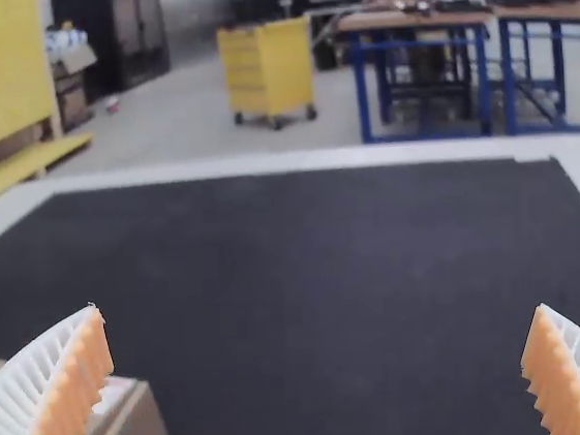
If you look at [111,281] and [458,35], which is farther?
[458,35]

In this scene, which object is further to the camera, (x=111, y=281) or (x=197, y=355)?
(x=111, y=281)

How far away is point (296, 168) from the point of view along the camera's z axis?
109.2cm

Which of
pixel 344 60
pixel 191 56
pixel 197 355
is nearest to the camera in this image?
pixel 197 355

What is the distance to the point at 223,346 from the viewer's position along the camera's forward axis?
1.783 feet

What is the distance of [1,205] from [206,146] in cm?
295.5

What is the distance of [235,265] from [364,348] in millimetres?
260

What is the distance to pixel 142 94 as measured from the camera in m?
6.532

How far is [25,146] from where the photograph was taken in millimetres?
4779

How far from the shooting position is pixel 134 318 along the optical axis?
2.032ft

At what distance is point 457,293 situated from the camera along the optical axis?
0.570 m

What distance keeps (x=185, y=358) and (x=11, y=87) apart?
447.9cm

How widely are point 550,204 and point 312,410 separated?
512 millimetres

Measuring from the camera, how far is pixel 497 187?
2.767 ft

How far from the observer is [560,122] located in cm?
319.5

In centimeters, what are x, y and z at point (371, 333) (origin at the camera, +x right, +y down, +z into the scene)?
(7.7, 11.0, 52.8)

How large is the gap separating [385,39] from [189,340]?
3.351 m

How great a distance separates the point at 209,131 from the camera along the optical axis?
458.0 centimetres

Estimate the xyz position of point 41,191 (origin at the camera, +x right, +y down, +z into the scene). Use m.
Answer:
(-0.614, -0.068, 1.280)

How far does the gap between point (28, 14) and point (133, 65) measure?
2316mm

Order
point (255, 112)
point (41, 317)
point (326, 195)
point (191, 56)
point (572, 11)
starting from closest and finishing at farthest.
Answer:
1. point (41, 317)
2. point (326, 195)
3. point (572, 11)
4. point (255, 112)
5. point (191, 56)

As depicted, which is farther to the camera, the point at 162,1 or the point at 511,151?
the point at 162,1

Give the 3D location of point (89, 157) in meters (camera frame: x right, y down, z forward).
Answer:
(-1.682, -0.511, 4.478)
